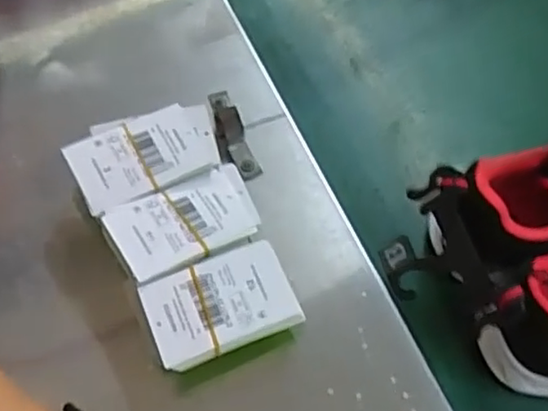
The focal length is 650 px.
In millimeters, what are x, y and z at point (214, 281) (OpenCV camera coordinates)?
(-34, 43, 367)

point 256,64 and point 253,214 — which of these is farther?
point 256,64

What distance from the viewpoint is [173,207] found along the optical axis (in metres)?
0.393

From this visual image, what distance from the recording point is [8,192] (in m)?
0.439

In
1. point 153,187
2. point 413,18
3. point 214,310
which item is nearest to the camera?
point 214,310

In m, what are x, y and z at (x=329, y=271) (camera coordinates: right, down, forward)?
(0.035, 0.041, 0.405)

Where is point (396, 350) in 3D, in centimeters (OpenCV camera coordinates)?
(7.3, 8.6, 38.3)

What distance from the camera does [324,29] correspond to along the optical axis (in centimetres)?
54.5

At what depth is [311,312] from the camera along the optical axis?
0.395 m

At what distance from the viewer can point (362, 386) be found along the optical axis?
377 millimetres

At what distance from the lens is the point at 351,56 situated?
20.58 inches

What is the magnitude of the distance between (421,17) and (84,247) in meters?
0.334

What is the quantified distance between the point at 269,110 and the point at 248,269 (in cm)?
14.6

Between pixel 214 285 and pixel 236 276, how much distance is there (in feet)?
0.042

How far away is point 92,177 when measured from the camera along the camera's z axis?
15.44 inches

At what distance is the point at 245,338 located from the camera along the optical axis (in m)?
0.359

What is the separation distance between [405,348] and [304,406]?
0.225ft

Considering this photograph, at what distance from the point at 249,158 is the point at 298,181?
4.0 centimetres

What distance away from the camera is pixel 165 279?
1.207 ft

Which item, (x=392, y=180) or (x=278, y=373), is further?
(x=392, y=180)

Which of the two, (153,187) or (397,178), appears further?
(397,178)

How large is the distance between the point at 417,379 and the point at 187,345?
0.134m

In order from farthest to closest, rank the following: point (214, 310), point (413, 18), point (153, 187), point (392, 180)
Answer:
point (413, 18) > point (392, 180) > point (153, 187) > point (214, 310)
